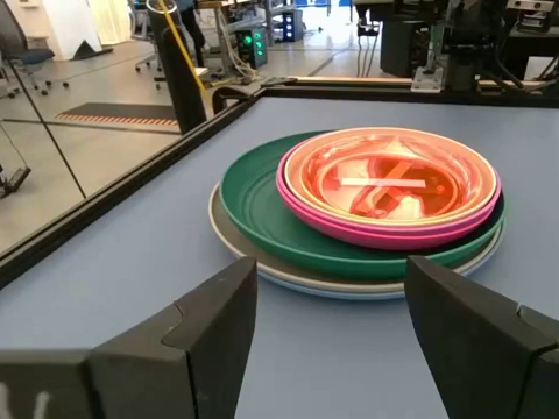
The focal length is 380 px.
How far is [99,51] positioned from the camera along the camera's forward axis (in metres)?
5.97

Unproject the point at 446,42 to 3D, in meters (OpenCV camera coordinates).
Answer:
(0.283, -0.282, 0.623)

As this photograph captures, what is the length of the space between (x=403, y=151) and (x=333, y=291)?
7.45 inches

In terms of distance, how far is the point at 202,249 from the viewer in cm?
35.3

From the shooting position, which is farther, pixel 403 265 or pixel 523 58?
pixel 523 58

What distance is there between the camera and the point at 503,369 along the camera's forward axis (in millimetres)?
61

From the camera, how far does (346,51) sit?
15.950 feet

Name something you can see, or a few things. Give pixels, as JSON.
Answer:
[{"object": "plates", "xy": [323, 254]}]

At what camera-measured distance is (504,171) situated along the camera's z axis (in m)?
0.43

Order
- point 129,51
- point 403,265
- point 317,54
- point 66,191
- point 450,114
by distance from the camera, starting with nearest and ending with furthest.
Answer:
point 403,265 < point 450,114 < point 66,191 < point 317,54 < point 129,51

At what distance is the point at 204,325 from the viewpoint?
2.61 inches

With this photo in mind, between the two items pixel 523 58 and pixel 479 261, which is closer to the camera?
pixel 479 261

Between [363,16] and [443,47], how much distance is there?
19.7 cm

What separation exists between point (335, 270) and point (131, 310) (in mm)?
161

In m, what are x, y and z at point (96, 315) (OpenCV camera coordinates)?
(-0.140, 0.081, 0.292)

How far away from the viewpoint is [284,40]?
223.35 inches

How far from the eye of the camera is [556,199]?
368 millimetres

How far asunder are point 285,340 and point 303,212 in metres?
0.10
